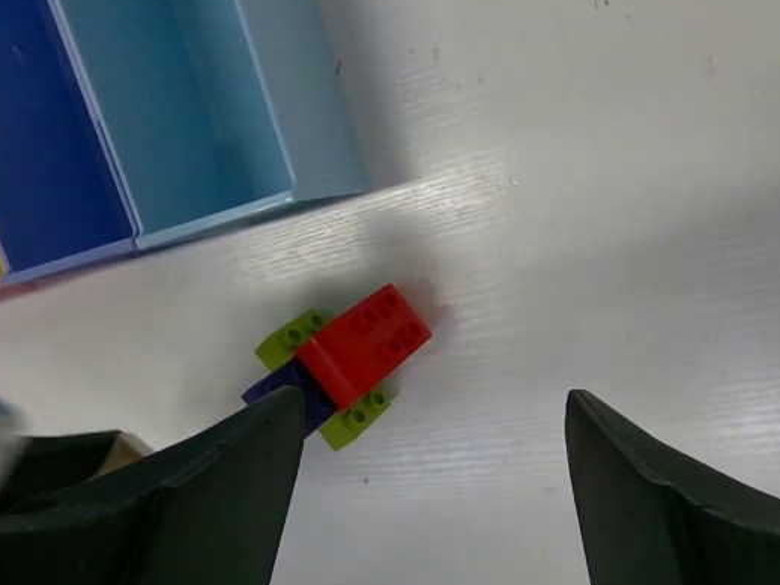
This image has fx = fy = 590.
The periwinkle bin @ (21, 122): which way does the light blue bin @ (185, 89) have to move to get there, right or left?
Options: left | right
left
Would the fingertips end up short of the periwinkle bin @ (21, 122) if the gripper moved forward exactly 9 centimeters?
Options: Yes | No
Yes
